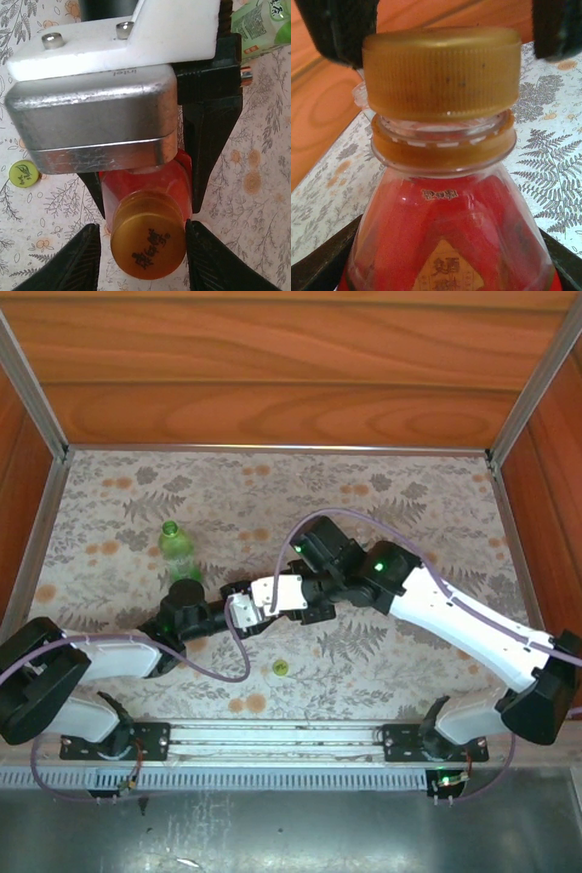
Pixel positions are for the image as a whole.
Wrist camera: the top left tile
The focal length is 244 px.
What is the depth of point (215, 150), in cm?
12.7
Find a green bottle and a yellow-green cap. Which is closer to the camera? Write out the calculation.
Green bottle: at (267, 21), depth ≈ 22.6 cm
Yellow-green cap: at (23, 173), depth ≈ 26.0 cm
Depths: 22.6 < 26.0
Closer: green bottle
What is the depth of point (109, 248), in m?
0.304
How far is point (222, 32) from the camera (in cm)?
5.9
